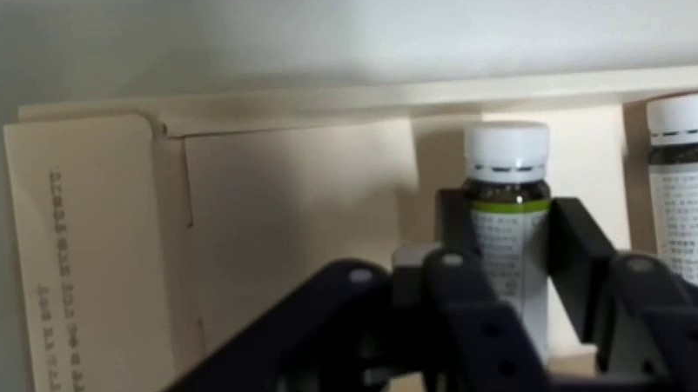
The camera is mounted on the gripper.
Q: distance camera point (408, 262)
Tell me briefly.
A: The camera is separated from point (408, 262) by 140 millimetres.
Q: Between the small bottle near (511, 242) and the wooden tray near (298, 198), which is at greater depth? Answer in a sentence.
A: When the small bottle near (511, 242) and the wooden tray near (298, 198) are compared by camera distance, the farther is the wooden tray.
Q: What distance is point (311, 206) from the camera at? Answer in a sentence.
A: Seen from the camera, point (311, 206) lies at a depth of 197 millimetres.
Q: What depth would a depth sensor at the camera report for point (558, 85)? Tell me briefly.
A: Point (558, 85) is at a depth of 183 millimetres.
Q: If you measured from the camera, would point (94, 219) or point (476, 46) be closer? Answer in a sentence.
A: Point (94, 219) and point (476, 46) differ in depth, and the closer of them is point (94, 219).
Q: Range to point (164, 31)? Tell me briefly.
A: Point (164, 31) is at a depth of 190 millimetres.
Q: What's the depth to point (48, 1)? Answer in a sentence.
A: Relative to the camera, point (48, 1) sits at a depth of 186 millimetres.
